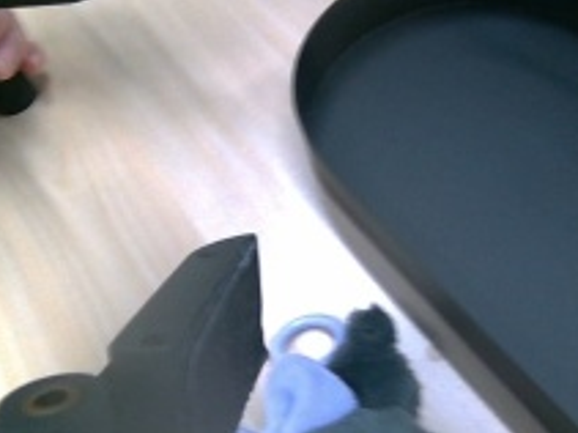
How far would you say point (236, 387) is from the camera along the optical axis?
0.088 metres

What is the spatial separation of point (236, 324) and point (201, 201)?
0.586ft

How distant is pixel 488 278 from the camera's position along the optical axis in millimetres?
211

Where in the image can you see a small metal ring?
(305, 338)

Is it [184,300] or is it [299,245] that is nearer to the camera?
[184,300]

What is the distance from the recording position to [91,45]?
1.117ft

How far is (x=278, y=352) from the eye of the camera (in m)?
0.216

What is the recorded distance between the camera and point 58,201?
0.281 m

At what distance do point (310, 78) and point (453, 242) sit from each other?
0.333 ft

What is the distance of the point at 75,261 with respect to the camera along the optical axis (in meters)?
0.260

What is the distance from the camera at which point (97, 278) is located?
0.253 m

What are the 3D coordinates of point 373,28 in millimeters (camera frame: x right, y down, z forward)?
(43, -93, 294)

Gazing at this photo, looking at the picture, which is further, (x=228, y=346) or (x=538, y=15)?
(x=538, y=15)

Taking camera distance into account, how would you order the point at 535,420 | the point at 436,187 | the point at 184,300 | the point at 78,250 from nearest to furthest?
the point at 184,300
the point at 535,420
the point at 436,187
the point at 78,250

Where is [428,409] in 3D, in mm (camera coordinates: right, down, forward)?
(46, 64, 192)

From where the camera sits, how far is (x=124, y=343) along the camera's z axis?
0.073 metres

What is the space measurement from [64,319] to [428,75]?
0.187 m

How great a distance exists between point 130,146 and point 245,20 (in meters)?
0.094
